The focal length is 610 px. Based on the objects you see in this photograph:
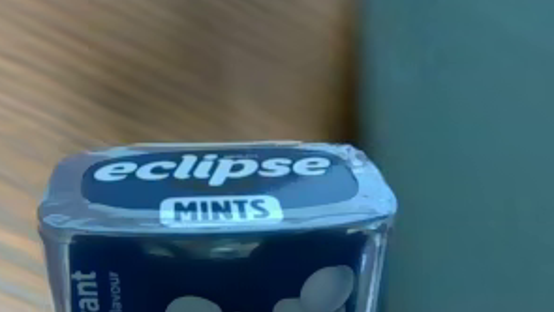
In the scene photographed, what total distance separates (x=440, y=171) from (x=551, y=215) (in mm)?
65

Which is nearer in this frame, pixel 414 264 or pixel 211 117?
pixel 211 117

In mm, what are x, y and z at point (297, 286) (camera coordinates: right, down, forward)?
(2, 13, 62)

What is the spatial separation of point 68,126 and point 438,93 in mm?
156

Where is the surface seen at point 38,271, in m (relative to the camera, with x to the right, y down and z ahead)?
(-0.081, 0.039, 0.198)

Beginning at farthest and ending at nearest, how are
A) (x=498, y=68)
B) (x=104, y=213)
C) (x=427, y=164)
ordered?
1. (x=498, y=68)
2. (x=427, y=164)
3. (x=104, y=213)

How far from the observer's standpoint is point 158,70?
22.1cm

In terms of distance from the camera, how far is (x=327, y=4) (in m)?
0.253

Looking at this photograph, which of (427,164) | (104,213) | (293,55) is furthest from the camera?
(427,164)

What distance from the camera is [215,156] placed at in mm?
72

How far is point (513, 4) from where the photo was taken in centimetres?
29.3

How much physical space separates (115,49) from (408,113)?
12.4 centimetres

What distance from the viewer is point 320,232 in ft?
0.199

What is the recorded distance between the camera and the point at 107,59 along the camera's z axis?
214 millimetres

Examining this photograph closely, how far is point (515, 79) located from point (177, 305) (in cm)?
26.0

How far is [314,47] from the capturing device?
9.78 inches

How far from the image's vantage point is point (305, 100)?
24.5 centimetres

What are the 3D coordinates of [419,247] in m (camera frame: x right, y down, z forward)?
(0.059, 0.038, 0.260)

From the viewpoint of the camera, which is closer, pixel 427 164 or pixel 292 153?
pixel 292 153

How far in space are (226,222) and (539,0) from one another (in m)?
0.282

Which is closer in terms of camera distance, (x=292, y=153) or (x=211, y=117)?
(x=292, y=153)

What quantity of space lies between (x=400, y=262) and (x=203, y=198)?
0.670ft

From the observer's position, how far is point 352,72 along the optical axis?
10.02 inches
